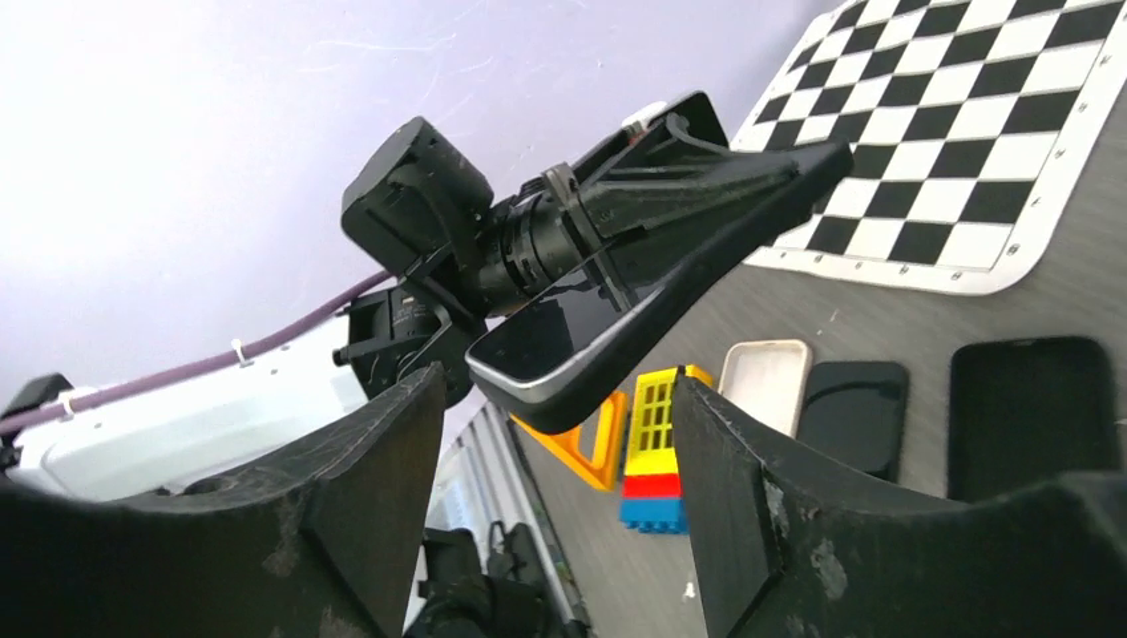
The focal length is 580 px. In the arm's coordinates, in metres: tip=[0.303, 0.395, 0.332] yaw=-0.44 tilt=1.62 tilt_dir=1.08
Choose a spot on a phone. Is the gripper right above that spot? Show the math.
Phone: pixel (855, 404)
Where the gripper would land: (975, 627)
Gap right in the picture ≈ -0.010 m
Gap up in the picture ≈ 0.147 m
Picture right, in the arm's axes = (cos(yaw), sin(yaw)) = (cos(-0.44), sin(-0.44)) = (0.905, -0.426)
Picture up, in the arm's axes = (-sin(yaw), cos(yaw)) = (0.426, 0.905)
Move = gap right * picture right + gap up * picture up = -0.010 * (0.905, -0.426) + 0.147 * (0.426, 0.905) = (0.054, 0.137) m
New position = tip + move = (0.303, 0.395) + (0.054, 0.137) = (0.357, 0.532) m
Length of the move = sqrt(0.054^2 + 0.137^2) = 0.147 m
Lined up (within 0.02 m)? 0.147 >= 0.02, so no
